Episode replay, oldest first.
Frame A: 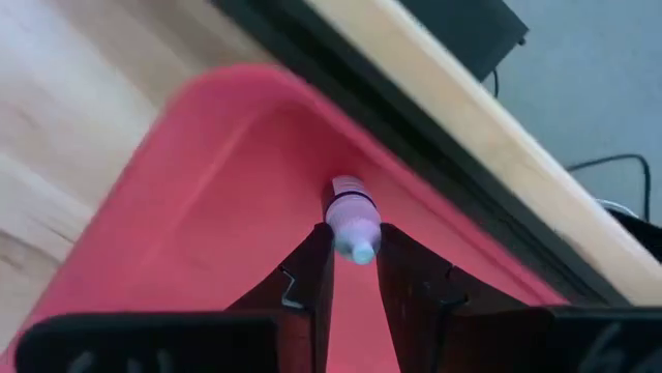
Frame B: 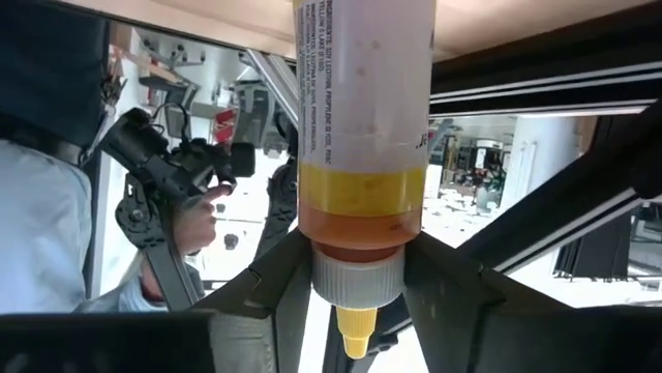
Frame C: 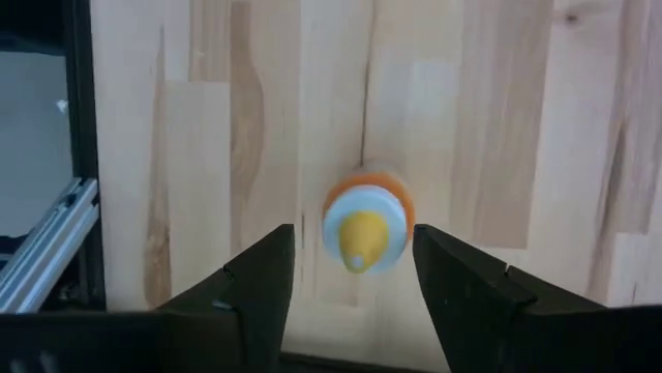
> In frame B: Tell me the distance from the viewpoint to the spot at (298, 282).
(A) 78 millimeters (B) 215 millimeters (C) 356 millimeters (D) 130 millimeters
A
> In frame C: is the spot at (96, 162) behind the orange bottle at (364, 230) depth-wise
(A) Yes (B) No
A
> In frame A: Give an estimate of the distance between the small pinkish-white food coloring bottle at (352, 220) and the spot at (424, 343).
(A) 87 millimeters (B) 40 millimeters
B
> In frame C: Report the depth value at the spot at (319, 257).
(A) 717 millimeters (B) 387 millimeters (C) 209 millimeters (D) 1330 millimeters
C
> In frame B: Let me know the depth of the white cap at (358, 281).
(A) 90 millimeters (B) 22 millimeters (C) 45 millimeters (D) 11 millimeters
A
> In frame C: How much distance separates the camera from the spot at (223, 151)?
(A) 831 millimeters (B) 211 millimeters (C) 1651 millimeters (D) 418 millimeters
B
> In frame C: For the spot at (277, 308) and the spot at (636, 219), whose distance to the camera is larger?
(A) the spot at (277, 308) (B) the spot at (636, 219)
B
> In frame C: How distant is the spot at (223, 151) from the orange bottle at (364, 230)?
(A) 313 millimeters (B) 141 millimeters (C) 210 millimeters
B
